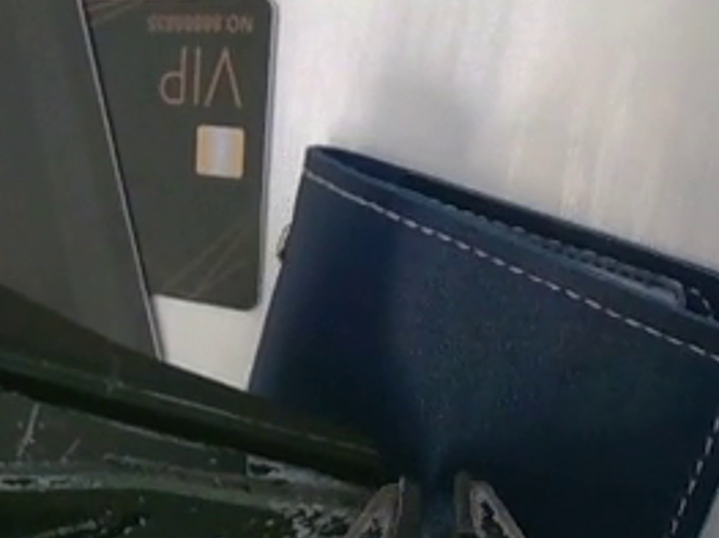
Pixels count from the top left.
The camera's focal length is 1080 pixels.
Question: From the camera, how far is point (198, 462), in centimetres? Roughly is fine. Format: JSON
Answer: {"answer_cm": 13}

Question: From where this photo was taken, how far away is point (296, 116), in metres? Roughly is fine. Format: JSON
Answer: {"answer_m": 0.18}

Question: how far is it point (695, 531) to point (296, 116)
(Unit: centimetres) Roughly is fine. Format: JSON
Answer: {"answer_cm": 9}

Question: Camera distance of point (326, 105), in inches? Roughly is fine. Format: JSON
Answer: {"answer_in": 7}

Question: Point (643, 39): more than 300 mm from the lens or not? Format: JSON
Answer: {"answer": false}

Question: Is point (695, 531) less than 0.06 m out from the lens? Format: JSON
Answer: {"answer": false}

